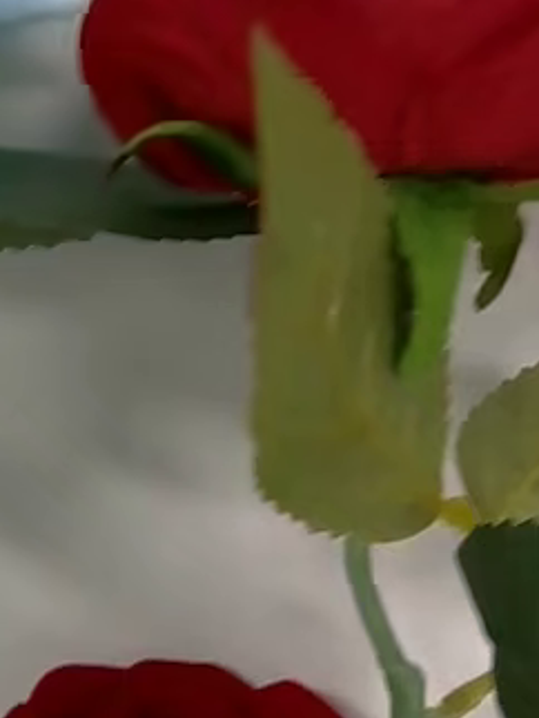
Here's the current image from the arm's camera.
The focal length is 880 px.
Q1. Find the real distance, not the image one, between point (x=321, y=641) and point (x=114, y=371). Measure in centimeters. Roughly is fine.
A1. ~7 centimeters

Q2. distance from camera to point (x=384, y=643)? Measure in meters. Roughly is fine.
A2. ~0.18 meters

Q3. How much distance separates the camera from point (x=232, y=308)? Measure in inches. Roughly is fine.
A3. ~7 inches

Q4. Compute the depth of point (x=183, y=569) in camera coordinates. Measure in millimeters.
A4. ~190 millimeters

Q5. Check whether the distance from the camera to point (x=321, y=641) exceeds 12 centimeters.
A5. Yes

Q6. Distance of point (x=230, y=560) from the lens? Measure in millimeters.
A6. ~187 millimeters

